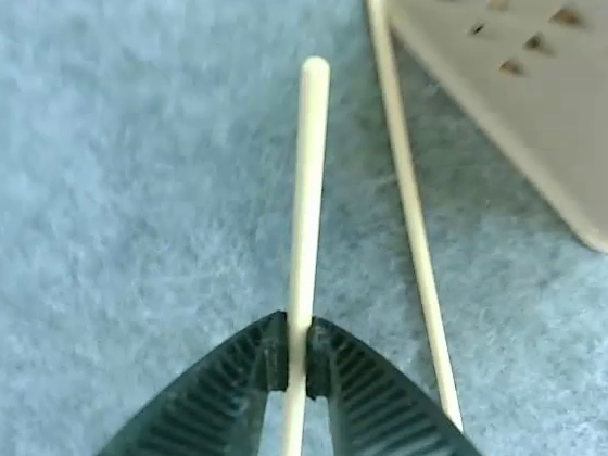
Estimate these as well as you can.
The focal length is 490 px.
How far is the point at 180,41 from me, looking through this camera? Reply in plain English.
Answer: Approximately 0.185 m.
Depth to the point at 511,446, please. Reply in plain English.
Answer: Somewhere near 0.178 m.
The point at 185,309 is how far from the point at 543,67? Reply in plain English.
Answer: About 0.140 m, straight-line.
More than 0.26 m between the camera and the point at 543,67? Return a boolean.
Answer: false
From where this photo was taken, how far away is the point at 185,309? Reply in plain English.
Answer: Roughly 0.176 m.
